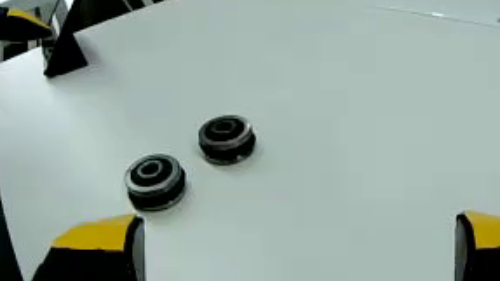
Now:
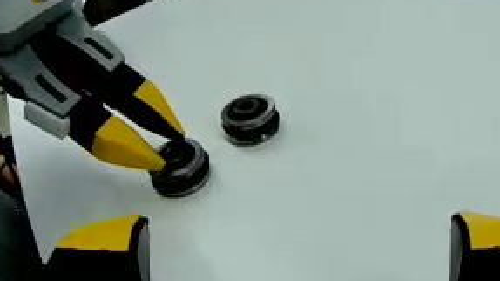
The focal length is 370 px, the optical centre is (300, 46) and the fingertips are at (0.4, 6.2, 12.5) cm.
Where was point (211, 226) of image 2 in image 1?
[189, 240]
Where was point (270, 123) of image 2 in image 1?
[247, 144]
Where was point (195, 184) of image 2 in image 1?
[172, 199]
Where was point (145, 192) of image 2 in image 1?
[122, 205]
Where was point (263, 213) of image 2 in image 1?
[238, 231]
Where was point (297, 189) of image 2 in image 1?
[271, 209]
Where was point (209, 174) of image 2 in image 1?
[185, 190]
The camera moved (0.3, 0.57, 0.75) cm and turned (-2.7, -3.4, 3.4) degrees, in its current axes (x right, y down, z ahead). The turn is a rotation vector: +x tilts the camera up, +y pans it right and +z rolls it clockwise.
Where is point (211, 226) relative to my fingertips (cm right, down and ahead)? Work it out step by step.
In image 1: (189, 240)
Lens distortion: too large to triangulate
Depth ≈ 19.4 cm
Right of the camera ≈ -5.2 cm
Down from the camera ≈ 10.5 cm
Offset = (right, down, depth) − fingertips = (-5.2, 10.5, 19.4) − (0.4, 6.2, 12.5) = (-5.6, 4.3, 6.9) cm
Would the fingertips close on that exact spot? no
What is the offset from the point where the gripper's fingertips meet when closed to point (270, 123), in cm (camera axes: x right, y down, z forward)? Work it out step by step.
In image 1: (247, 144)
Lens distortion: small
With the camera's turn undone = (247, 144) rotated by (2.7, 3.4, -3.4) degrees = (275, 127)
Shift in x = 275 − 270 = 5 px, too small to triangulate
Depth ≈ 26.3 cm
Right of the camera = (x − centre x) × depth ÷ focal length = (270 − 300) × 26.3 ÷ 370 = -2.1 cm
Down from the camera = (y − centre y) × depth ÷ focal length = (123 − 46) × 26.3 ÷ 370 = 5.5 cm
Offset = (right, down, depth) − fingertips = (-2.1, 5.5, 26.3) − (0.4, 6.2, 12.5) = (-2.5, -0.7, 13.8) cm
Would the fingertips close on that exact spot? no
